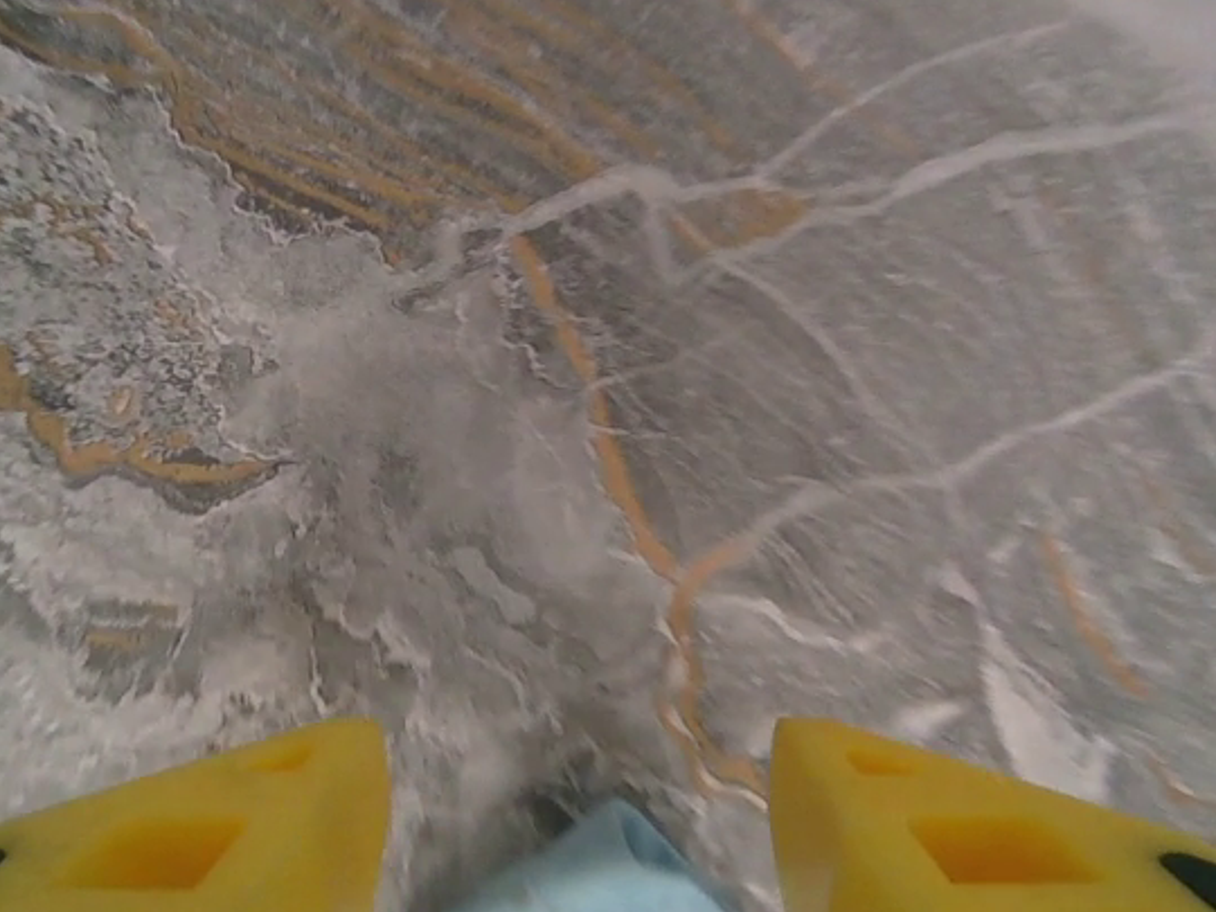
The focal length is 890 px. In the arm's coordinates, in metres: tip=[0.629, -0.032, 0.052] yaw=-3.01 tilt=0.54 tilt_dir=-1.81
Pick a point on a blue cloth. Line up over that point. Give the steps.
Blue cloth: at (611, 901)
Going straight down, the gripper lands at: (540, 715)
Offset right in the image ≈ 0.009 m
Offset up in the image ≈ -0.024 m
Image right, in the arm's axes = (cos(yaw), sin(yaw)) = (cos(-3.01), sin(-3.01)) = (-0.991, -0.131)
Image up, in the arm's axes = (-sin(yaw), cos(yaw)) = (0.131, -0.991)
Move = offset right · image right + offset up · image up = 0.009 · (-0.991, -0.131) + (-0.024) · (0.131, -0.991) = (-0.012, 0.023) m
Target = tip + move = (0.629, -0.032) + (-0.012, 0.023) = (0.617, -0.009) m
Distance to move = √((-0.012)² + 0.023²) = 0.026 m
Lined up before moving (within 0.02 m)? 0.026 ≥ 0.02, so no
